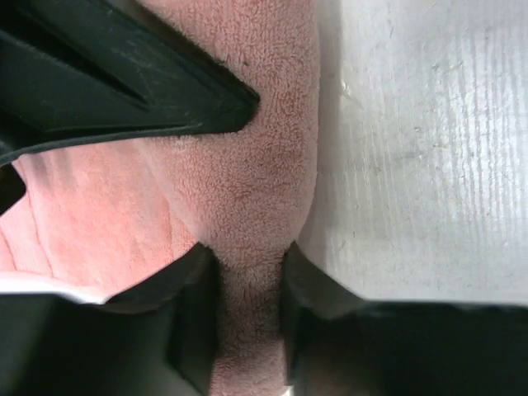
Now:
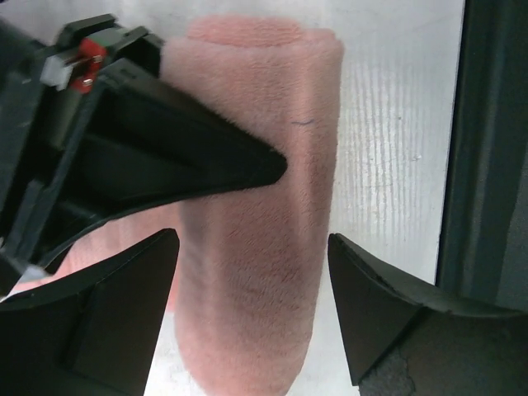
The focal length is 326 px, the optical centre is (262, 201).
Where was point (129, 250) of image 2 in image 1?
on the gripper
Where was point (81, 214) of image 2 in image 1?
moved
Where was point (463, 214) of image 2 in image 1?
out of view
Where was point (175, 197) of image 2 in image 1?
moved
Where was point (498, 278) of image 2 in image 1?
out of view
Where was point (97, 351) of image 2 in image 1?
on the gripper
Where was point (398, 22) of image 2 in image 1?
out of view
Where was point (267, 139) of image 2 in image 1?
moved
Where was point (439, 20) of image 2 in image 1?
out of view
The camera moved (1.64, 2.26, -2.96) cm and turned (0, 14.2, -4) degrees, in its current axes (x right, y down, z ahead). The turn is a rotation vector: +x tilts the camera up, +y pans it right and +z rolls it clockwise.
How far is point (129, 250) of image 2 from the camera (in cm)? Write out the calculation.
In image 1: it moves with the camera, so can't triangulate
Estimated depth ~ 11.5 cm
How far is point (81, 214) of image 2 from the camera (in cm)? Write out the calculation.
In image 1: it moved, so can't triangulate
Estimated depth ~ 13.2 cm
